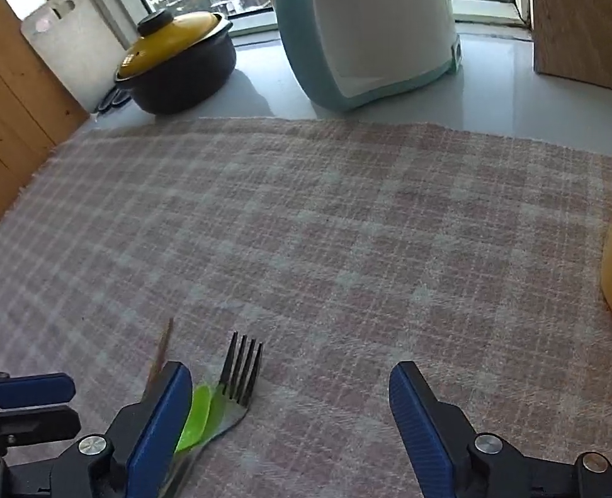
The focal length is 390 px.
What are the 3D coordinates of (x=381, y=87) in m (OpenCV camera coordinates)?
(0.067, -0.142, 0.316)

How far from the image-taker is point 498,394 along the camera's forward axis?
0.536 ft

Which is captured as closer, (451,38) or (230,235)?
(230,235)

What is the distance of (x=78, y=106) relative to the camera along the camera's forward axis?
0.579 m

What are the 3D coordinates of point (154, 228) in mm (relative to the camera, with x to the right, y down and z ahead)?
(-132, -19, 321)

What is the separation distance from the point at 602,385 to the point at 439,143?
0.203 meters

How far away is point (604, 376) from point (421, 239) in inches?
5.37

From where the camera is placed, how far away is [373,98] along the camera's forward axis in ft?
1.071

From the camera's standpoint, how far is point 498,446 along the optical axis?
7.0 cm

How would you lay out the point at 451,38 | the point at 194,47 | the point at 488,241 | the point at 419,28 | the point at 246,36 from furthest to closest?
the point at 246,36, the point at 194,47, the point at 451,38, the point at 419,28, the point at 488,241

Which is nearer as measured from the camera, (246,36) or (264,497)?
(264,497)

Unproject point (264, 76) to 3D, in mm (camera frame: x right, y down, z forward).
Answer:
(-49, -211, 439)

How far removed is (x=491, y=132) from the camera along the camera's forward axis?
271 mm

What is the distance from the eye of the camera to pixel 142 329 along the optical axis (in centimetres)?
25.8

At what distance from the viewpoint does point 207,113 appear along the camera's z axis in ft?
1.400

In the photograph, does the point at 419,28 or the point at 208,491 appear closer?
the point at 208,491

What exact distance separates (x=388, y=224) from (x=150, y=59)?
0.345 metres

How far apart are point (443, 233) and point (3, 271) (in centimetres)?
50.4

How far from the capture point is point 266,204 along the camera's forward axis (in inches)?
11.48

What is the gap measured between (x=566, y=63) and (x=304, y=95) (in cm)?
27.0

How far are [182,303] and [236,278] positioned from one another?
0.043m

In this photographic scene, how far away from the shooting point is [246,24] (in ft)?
1.786

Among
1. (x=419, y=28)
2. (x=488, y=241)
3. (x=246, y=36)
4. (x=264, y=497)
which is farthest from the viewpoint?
(x=246, y=36)
